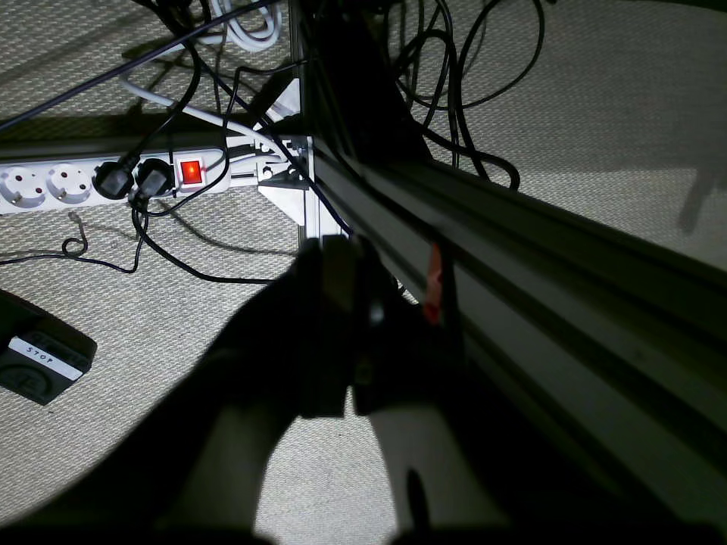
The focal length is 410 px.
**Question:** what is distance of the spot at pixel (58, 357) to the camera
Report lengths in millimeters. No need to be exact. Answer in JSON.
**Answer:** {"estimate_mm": 529}

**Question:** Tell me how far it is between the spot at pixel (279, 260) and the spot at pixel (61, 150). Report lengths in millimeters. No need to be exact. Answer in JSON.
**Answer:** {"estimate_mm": 307}

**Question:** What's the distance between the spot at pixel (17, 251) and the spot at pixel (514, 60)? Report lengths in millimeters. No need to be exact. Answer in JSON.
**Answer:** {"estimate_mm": 738}

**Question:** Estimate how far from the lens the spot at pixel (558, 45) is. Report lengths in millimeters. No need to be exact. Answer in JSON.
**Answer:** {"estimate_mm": 634}

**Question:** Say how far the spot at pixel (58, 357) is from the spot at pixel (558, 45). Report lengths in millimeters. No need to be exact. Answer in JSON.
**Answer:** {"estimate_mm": 846}

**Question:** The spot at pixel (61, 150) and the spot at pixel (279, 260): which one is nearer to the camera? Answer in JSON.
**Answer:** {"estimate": "spot at pixel (61, 150)"}

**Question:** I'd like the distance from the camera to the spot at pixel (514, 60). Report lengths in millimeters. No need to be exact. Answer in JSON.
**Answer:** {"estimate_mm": 622}

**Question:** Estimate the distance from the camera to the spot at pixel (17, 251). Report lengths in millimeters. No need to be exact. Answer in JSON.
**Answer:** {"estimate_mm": 498}

